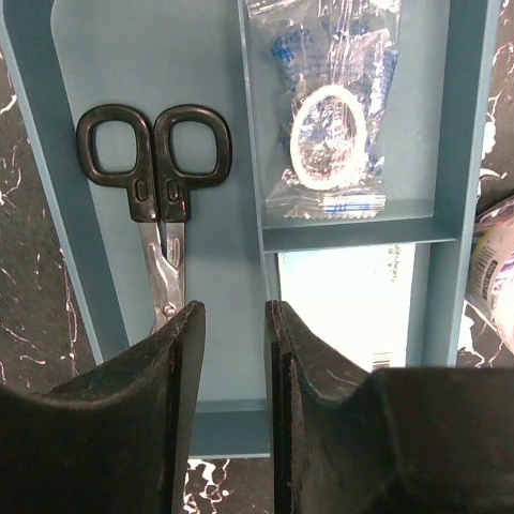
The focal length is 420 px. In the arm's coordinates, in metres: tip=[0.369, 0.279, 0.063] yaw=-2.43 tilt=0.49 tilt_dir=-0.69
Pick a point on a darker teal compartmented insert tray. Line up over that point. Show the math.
Darker teal compartmented insert tray: pixel (129, 64)
Spot straight below the gripper: (245, 258)
Gap right in the image ≈ -0.043 m
Gap up in the image ≈ 0.080 m
Image right, in the arm's axes = (cos(yaw), sin(yaw)) = (cos(-2.43), sin(-2.43)) = (-0.757, -0.653)
Image up, in the arm's axes = (-sin(yaw), cos(yaw)) = (0.653, -0.757)
Move = gap right × image right + gap up × image up = -0.043 × (-0.757, -0.653) + 0.080 × (0.653, -0.757) = (0.085, -0.032) m
New position = tip + move = (0.369, 0.279) + (0.085, -0.032) = (0.454, 0.247) m
Length of the move = √(0.085² + (-0.032)²) = 0.091 m
Lined up before moving (within 0.02 m)? 0.091 ≥ 0.02, so no
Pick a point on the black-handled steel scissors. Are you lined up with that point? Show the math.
Black-handled steel scissors: pixel (157, 193)
Spot straight below the gripper: (245, 258)
Gap right in the image ≈ -0.036 m
Gap up in the image ≈ 0.030 m
Image right, in the arm's axes = (cos(yaw), sin(yaw)) = (cos(-2.43), sin(-2.43)) = (-0.757, -0.653)
Image up, in the arm's axes = (-sin(yaw), cos(yaw)) = (0.653, -0.757)
Move = gap right × image right + gap up × image up = -0.036 × (-0.757, -0.653) + 0.030 × (0.653, -0.757) = (0.047, 0.001) m
New position = tip + move = (0.369, 0.279) + (0.047, 0.001) = (0.416, 0.280) m
Length of the move = √(0.047² + 0.001²) = 0.047 m
Lined up (within 0.02 m)? 0.047 ≥ 0.02, so no
